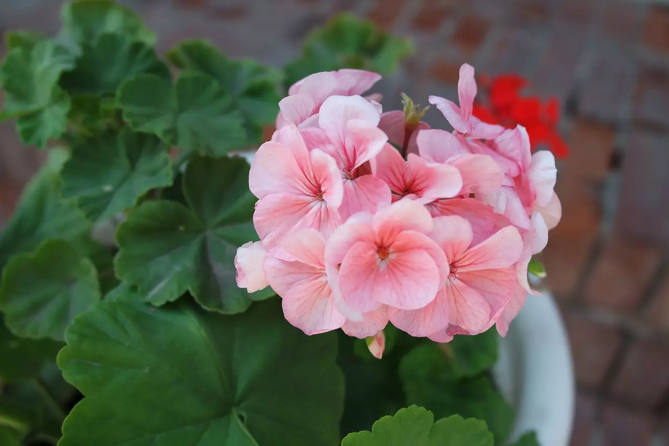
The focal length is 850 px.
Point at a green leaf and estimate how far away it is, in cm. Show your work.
Position in the image: (193, 238)
Endpoints: (148, 301), (246, 163)
Apparent size = sqrt((246 - 148)^2 + (301 - 163)^2) = 169 px
True size ≈ 6.9 cm
Depth = focal length * true size / apparent size = 850 * 6.9 / 169 = 34.7 cm
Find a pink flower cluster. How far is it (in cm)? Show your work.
Position in the image: (396, 214)
Endpoints: (251, 190), (546, 233)
Apparent size = sqrt((546 - 251)^2 + (233 - 190)^2) = 298 px
True size ≈ 9.4 cm
Depth = focal length * true size / apparent size = 850 * 9.4 / 298 = 26.8 cm
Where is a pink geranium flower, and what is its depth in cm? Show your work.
Position in the image: (466, 282)
Endpoints: (427, 335), (506, 227)
Apparent size = sqrt((506 - 427)^2 + (335 - 227)^2) = 134 px
True size ≈ 4.2 cm
Depth = focal length * true size / apparent size = 850 * 4.2 / 134 = 26.6 cm
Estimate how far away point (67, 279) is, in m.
0.380
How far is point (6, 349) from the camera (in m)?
0.382
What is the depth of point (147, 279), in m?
0.333
